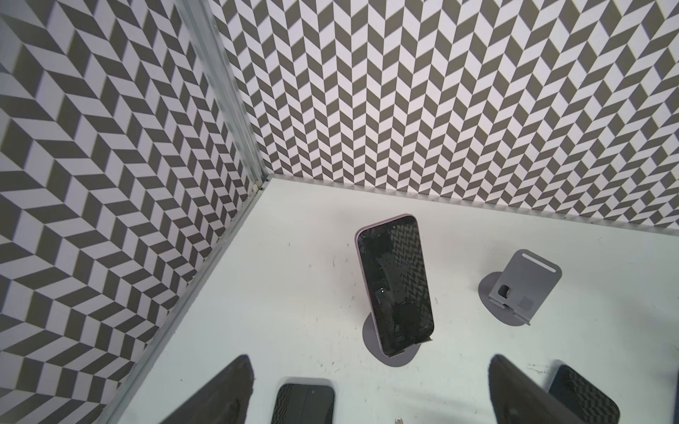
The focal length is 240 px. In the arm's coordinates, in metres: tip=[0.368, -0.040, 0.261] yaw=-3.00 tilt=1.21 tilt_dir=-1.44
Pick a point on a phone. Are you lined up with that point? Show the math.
Phone: at (387, 242)
Going straight down, the gripper lands at: (351, 423)
Offset right in the image ≈ 0.037 m
Offset up in the image ≈ 0.137 m
Image right, in the arm's axes = (cos(yaw), sin(yaw)) = (cos(-3.00), sin(-3.00)) = (-0.990, -0.141)
Image up, in the arm's axes = (-sin(yaw), cos(yaw)) = (0.141, -0.990)
Move = offset right * image right + offset up * image up = 0.037 * (-0.990, -0.141) + 0.137 * (0.141, -0.990) = (-0.017, -0.141) m
New position = tip + move = (0.368, -0.040) + (-0.017, -0.141) = (0.351, -0.181) m
Distance to move = sqrt((-0.017)^2 + (-0.141)^2) = 0.142 m
Lined up (within 0.02 m)? 0.142 >= 0.02, so no
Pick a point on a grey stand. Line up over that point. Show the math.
Grey stand: at (399, 363)
Going straight down, the gripper lands at: (351, 423)
Offset right in the image ≈ 0.065 m
Offset up in the image ≈ 0.062 m
Image right, in the arm's axes = (cos(yaw), sin(yaw)) = (cos(-3.00), sin(-3.00)) = (-0.990, -0.141)
Image up, in the arm's axes = (-sin(yaw), cos(yaw)) = (0.141, -0.990)
Move = offset right * image right + offset up * image up = 0.065 * (-0.990, -0.141) + 0.062 * (0.141, -0.990) = (-0.056, -0.071) m
New position = tip + move = (0.368, -0.040) + (-0.056, -0.071) = (0.312, -0.111) m
Distance to move = sqrt((-0.056)^2 + (-0.071)^2) = 0.090 m
Already lined up (within 0.02 m)? 0.090 >= 0.02, so no
